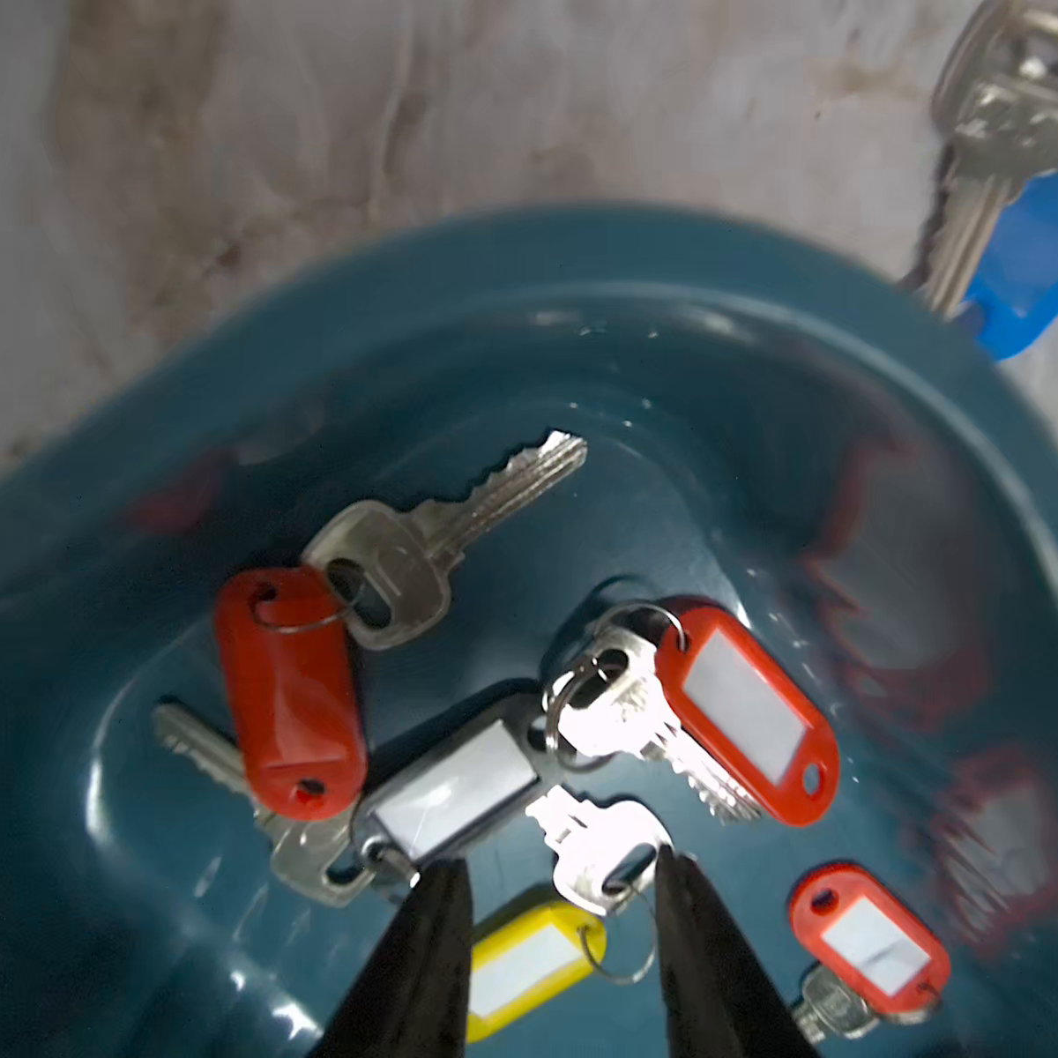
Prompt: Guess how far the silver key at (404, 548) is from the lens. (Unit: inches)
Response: About 4.1 inches

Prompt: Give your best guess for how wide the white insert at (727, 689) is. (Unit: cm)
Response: About 1.3 centimeters

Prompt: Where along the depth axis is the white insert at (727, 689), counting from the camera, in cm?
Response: About 11.5 centimeters

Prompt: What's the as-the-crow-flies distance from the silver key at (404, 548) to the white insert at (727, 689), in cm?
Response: About 6.6 centimeters

